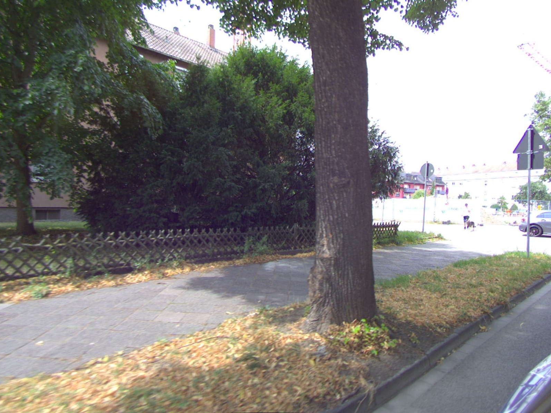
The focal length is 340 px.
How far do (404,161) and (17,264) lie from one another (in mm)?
11400

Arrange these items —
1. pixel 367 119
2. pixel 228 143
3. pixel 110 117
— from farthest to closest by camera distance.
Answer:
pixel 110 117
pixel 228 143
pixel 367 119

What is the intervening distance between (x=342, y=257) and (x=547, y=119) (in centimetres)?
3131

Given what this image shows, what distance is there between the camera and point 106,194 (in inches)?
352

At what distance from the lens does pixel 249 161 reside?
9.48 metres

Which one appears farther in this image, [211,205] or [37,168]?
[211,205]

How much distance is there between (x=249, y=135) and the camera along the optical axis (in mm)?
10904

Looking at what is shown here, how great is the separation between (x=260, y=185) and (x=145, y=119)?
366 cm

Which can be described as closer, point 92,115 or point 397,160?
point 92,115

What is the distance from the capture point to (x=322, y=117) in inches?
133

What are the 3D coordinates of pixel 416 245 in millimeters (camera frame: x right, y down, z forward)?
(4550, 1204, 11206)

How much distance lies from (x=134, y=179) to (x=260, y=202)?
3721mm

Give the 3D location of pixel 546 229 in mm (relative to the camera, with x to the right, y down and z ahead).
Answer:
(14414, 1156, 18673)

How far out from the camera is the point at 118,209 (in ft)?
26.9

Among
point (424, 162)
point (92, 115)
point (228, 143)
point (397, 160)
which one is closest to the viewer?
point (228, 143)

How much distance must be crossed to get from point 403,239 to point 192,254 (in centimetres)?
807

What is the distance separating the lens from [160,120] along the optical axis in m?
8.21

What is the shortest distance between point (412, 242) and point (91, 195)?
10.3 meters

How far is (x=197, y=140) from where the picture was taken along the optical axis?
326 inches

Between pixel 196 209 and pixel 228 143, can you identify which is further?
pixel 228 143

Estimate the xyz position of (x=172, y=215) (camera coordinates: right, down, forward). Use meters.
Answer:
(-2.95, 0.25, 9.73)

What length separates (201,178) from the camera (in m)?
9.83

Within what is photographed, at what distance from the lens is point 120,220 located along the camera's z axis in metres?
9.29
